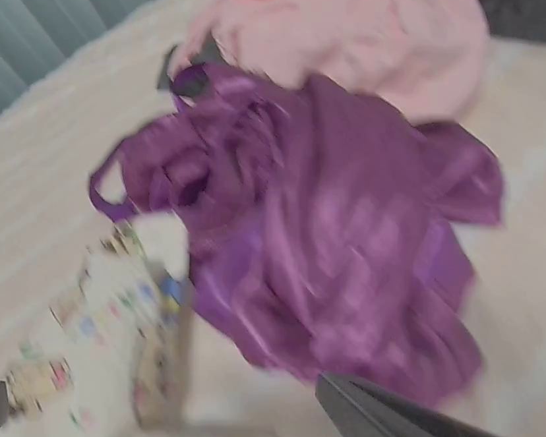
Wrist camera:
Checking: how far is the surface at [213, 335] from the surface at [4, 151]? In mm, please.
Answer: 650 millimeters
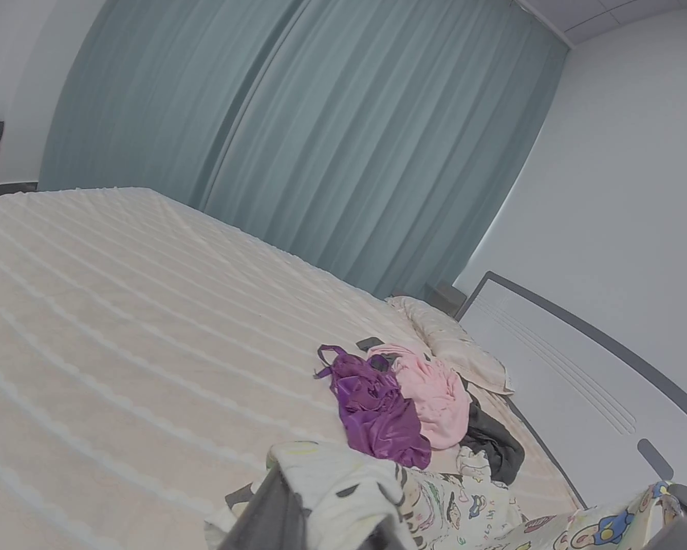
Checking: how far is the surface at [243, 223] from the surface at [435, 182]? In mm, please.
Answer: 1234 millimeters
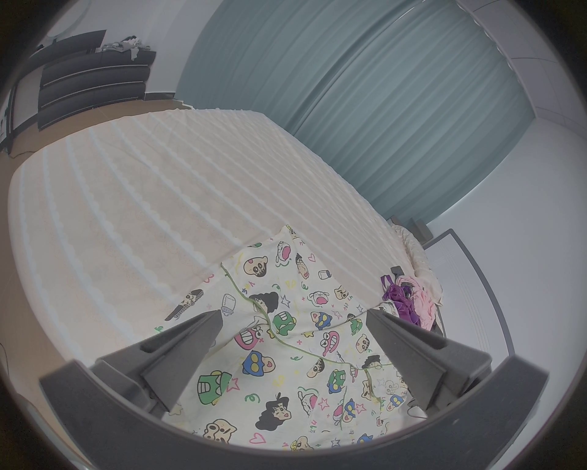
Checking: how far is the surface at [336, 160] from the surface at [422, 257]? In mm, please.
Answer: 1120 millimeters
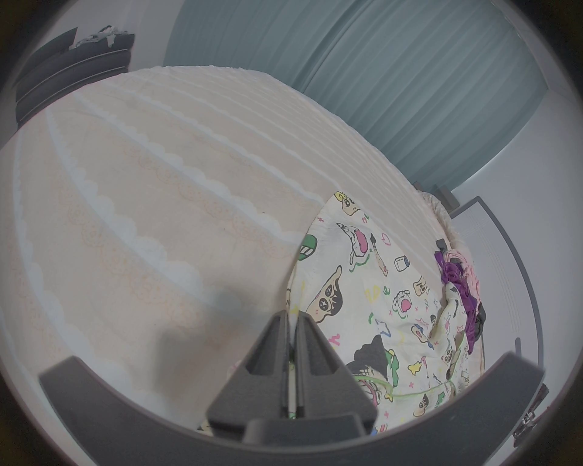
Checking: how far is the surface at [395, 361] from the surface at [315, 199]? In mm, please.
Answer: 212 millimeters
